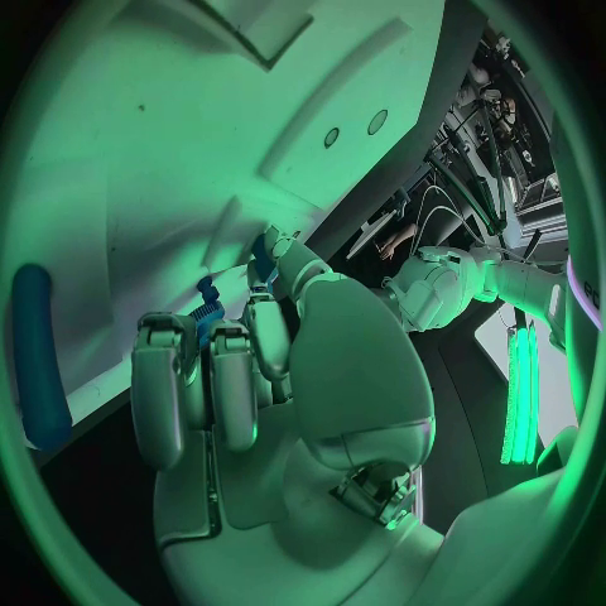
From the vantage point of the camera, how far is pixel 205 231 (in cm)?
8.8

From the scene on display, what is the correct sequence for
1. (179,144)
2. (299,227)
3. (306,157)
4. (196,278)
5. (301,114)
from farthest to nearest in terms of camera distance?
1. (299,227)
2. (196,278)
3. (306,157)
4. (301,114)
5. (179,144)

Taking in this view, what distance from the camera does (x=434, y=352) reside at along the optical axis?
1.80 m

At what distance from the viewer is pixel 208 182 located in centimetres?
6.6

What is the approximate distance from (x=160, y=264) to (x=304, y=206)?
123 mm

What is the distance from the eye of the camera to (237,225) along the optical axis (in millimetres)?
96

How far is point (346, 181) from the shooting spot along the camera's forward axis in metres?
0.15

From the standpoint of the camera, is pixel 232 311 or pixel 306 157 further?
pixel 232 311

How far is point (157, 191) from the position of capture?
48 mm

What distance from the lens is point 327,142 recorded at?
8.6cm

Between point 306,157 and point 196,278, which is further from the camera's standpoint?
point 196,278

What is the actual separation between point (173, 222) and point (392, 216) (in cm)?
157.7

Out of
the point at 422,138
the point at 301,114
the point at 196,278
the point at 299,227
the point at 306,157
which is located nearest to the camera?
the point at 301,114

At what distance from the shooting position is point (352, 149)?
0.359 feet

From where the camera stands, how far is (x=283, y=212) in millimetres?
128

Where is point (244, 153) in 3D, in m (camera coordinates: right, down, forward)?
(-0.026, -0.058, 0.067)

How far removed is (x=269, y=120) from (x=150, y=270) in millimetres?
87

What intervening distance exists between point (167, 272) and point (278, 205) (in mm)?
84

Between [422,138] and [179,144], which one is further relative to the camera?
[422,138]

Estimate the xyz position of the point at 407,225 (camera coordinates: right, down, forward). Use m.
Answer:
(0.996, -0.569, 1.309)

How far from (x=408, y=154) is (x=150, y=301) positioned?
40.7 centimetres

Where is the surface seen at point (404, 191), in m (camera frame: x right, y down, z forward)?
(0.744, -0.626, 0.956)

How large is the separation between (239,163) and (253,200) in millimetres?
24
